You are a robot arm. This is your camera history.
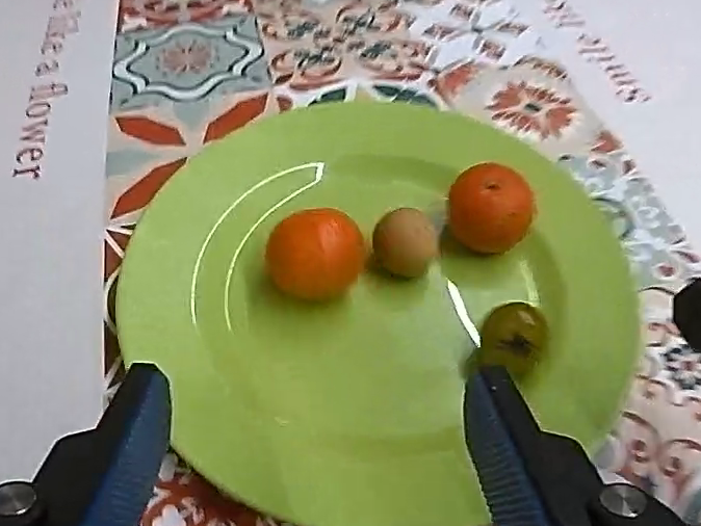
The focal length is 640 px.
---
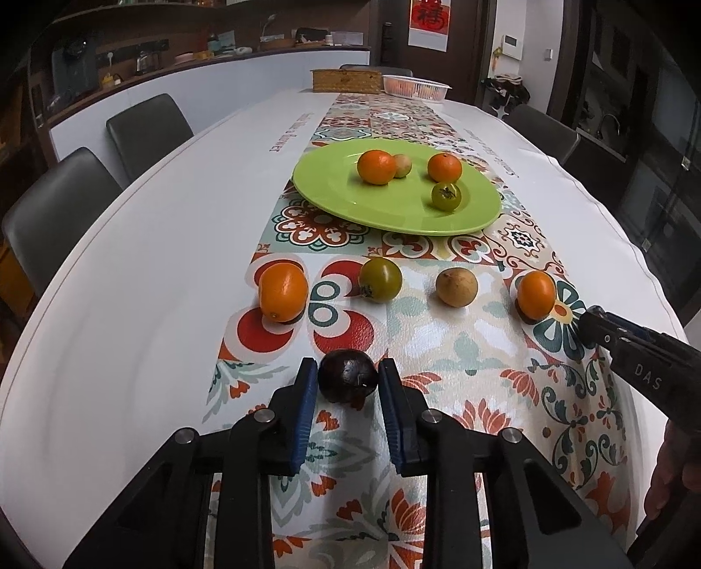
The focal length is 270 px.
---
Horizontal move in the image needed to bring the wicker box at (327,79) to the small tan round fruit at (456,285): right.
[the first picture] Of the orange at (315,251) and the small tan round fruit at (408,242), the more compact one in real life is the small tan round fruit.
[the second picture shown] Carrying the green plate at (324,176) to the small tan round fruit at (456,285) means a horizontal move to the right in the frame.
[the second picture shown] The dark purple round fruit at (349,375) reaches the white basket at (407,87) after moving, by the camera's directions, 21.6 centimeters right, 79.1 centimeters up and 61.7 centimeters forward.
